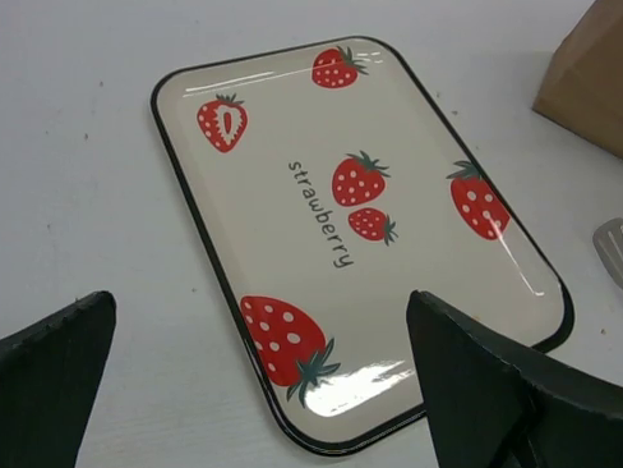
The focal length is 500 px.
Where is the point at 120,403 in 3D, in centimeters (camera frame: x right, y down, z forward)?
(-12.7, 11.2, 32.8)

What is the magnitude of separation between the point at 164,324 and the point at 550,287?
31.7 centimetres

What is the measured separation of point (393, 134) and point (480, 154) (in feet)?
0.297

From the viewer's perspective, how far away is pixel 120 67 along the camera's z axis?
463mm

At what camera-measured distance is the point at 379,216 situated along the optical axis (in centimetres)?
43.6

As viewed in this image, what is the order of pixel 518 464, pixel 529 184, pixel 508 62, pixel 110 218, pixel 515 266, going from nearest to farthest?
pixel 518 464
pixel 110 218
pixel 515 266
pixel 529 184
pixel 508 62

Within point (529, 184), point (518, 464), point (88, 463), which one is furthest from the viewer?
point (529, 184)

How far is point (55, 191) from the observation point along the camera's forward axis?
39.0 centimetres

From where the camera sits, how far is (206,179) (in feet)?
1.376

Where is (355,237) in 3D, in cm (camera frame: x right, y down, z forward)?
(3.7, 0.2, 42.2)

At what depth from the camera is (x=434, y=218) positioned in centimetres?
44.5

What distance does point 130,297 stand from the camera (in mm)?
363

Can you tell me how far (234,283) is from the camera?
1.249 feet

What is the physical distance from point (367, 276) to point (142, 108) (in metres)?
0.252

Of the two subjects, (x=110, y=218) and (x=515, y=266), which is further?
(x=515, y=266)

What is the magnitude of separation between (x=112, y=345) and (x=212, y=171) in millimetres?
163

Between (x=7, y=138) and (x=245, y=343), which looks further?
(x=7, y=138)

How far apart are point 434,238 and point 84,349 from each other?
354mm

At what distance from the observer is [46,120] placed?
1.377 ft

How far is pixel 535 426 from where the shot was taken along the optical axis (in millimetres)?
78

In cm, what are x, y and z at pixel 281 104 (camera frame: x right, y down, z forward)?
(-2.9, -12.5, 47.4)

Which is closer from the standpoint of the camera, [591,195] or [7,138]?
[7,138]

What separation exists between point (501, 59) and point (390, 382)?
1.326 ft
